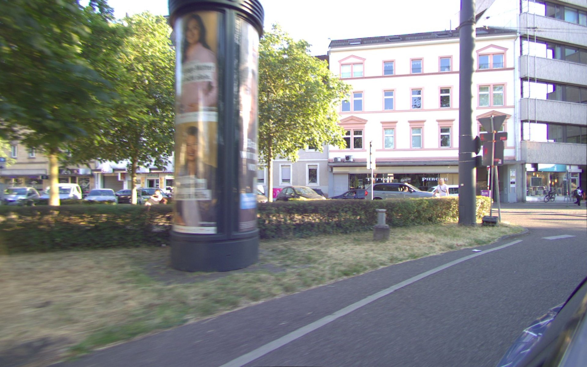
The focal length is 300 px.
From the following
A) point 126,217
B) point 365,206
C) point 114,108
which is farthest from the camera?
point 114,108

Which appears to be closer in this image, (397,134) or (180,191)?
(180,191)

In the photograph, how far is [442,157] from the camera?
97.6ft

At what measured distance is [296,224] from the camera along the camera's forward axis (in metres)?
7.79

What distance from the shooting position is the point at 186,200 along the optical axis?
4.80 metres

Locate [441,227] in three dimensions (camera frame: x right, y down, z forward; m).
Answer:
(4.45, 1.33, 8.90)

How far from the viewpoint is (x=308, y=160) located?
32228 millimetres

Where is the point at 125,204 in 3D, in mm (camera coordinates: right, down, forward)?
(-3445, 499, 6367)

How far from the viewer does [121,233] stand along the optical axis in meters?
6.22

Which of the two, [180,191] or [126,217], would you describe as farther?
[126,217]

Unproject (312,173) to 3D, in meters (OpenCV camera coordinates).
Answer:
(2.82, -0.80, 37.87)

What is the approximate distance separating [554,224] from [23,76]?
15.3m

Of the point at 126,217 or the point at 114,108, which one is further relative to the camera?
the point at 114,108

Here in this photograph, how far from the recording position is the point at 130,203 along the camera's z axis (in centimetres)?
661

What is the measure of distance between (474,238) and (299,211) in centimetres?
450

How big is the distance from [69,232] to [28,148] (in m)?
6.40

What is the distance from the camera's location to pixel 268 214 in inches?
288

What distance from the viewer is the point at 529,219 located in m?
12.2

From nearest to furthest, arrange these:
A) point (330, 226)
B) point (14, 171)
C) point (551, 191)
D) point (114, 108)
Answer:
point (330, 226) < point (114, 108) < point (551, 191) < point (14, 171)

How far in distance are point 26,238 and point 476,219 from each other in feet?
42.9

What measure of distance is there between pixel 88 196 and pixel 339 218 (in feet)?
57.1

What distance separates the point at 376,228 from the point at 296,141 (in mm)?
8359

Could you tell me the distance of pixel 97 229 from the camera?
6.10m
